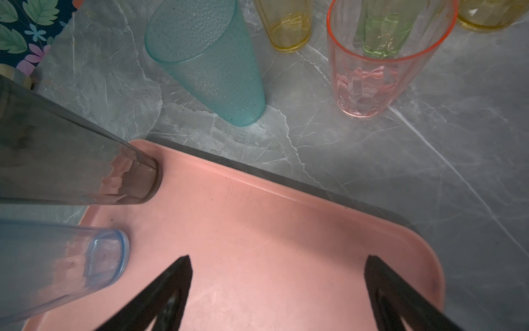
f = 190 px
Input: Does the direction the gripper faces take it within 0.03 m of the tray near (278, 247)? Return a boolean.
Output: False
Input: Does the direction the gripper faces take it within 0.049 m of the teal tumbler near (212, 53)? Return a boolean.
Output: False
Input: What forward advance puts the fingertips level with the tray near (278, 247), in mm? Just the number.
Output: 68
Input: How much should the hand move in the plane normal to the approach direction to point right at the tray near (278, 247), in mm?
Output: 4 right, 69 down
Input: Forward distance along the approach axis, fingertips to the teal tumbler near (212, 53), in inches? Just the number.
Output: 3.4
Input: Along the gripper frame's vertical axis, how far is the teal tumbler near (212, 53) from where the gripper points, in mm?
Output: 91 up
